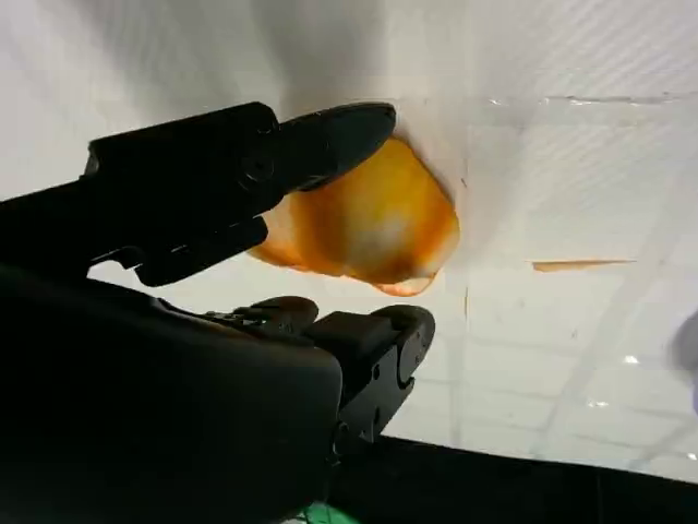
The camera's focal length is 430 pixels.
Of pixel (567,441) and pixel (472,251), the one in front from the camera's view is pixel (472,251).
The segment joining pixel (546,26) and pixel (45,179) has a length of 29 centimeters.
The depth gap between pixel (502,223) and the farther pixel (337,287) is 7 centimeters.
Pixel (45,179) lies at roughly 27 centimeters from the camera.
A straight line from pixel (567,441) to pixel (502,223) would be 31 centimeters long.
